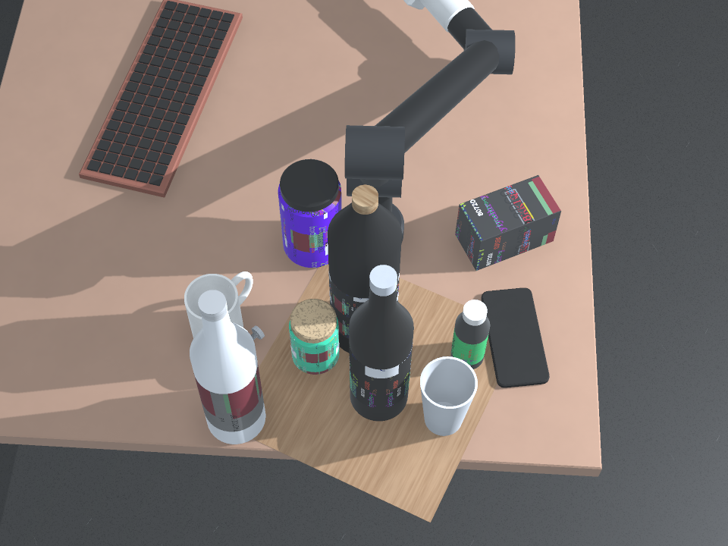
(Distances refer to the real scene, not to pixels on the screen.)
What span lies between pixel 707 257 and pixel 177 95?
4.412 ft

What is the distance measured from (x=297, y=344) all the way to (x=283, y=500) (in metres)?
0.895

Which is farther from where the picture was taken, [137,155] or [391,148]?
[137,155]

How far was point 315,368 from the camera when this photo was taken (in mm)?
1545

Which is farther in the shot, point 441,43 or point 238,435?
point 441,43

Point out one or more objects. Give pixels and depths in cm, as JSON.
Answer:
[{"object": "cup", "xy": [447, 390], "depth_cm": 152.2}, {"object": "keyboard", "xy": [161, 98], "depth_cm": 178.6}]

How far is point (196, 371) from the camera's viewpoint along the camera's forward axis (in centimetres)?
136.6

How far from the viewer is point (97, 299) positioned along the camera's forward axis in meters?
1.625

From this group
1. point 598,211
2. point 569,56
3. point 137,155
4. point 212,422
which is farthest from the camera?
point 598,211

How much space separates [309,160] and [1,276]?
462mm

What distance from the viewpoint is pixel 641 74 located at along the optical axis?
2880 millimetres

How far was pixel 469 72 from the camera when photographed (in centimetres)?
164.6

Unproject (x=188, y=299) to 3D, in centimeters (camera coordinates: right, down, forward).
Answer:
(-22.7, 3.4, 153.8)

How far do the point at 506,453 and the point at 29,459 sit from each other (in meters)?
1.206

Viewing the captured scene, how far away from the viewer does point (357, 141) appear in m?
1.416

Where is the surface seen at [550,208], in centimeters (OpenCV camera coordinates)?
(25.2, -8.7, 161.2)

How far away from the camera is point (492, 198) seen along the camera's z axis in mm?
1620

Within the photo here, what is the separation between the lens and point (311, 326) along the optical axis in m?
1.488
